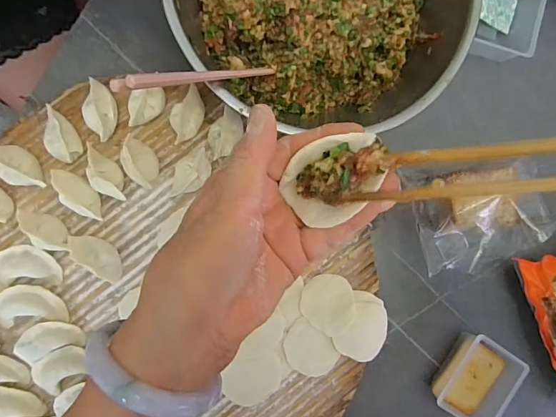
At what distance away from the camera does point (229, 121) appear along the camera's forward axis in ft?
1.32

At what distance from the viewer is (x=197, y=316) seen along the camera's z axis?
18.8 cm

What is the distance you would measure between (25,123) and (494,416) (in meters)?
0.57

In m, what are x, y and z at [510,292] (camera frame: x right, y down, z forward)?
(0.279, 0.100, 0.481)

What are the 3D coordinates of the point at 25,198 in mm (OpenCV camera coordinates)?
(-240, -9, 416)

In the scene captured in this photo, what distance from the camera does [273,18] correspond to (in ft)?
1.31

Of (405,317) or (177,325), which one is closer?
(177,325)

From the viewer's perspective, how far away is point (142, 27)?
1.452 ft

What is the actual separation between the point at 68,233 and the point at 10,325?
0.10m

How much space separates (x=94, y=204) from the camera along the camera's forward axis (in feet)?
1.32

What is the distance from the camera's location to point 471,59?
1.527 feet

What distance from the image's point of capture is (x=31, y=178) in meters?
0.39

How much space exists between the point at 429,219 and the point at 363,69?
16.5 cm

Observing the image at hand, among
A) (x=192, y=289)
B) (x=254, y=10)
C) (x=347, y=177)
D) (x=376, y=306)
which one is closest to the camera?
(x=192, y=289)

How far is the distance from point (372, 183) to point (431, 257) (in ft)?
0.79

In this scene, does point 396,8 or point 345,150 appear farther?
point 396,8

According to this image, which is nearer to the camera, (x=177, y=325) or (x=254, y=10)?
(x=177, y=325)

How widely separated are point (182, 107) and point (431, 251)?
283mm

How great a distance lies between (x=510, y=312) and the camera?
482mm

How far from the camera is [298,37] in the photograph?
0.40 m

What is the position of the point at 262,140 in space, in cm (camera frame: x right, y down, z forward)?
(-0.7, -3.3, 20.6)

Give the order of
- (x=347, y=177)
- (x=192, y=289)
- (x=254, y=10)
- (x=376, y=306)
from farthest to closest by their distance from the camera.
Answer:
1. (x=376, y=306)
2. (x=254, y=10)
3. (x=347, y=177)
4. (x=192, y=289)

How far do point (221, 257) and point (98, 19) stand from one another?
0.36 m
